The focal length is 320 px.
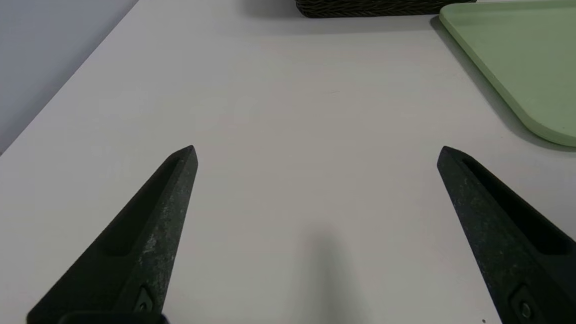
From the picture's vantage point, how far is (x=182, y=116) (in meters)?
0.294

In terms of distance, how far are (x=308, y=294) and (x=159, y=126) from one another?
19.5 centimetres

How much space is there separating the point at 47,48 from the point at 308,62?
278mm

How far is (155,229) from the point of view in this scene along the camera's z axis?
8.1 cm

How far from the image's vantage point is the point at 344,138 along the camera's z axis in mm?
262

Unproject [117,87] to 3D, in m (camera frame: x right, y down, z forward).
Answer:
(-0.178, -0.078, 0.336)

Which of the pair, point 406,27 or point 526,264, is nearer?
point 526,264

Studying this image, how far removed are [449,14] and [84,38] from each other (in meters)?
0.456

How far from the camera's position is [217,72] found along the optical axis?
0.345m

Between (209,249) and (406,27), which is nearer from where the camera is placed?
(209,249)

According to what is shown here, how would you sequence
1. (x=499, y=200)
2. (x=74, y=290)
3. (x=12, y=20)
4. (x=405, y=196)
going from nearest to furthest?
(x=74, y=290) < (x=499, y=200) < (x=405, y=196) < (x=12, y=20)

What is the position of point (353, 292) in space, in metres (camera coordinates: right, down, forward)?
(0.036, 0.071, 0.176)

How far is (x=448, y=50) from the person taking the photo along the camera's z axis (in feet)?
1.158

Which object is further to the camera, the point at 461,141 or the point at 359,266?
the point at 461,141

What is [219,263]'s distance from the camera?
19.2cm

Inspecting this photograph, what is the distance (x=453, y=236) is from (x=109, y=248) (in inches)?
7.45

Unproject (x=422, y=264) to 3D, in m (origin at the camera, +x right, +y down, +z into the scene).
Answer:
(0.078, 0.059, 0.185)

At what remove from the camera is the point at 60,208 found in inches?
8.95

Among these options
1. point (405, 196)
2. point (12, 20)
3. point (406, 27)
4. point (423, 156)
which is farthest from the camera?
point (406, 27)

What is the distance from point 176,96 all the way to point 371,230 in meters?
0.227

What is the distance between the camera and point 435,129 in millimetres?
264

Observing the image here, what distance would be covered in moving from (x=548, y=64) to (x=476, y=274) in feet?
0.867

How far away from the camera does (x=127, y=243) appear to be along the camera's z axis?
7.6cm
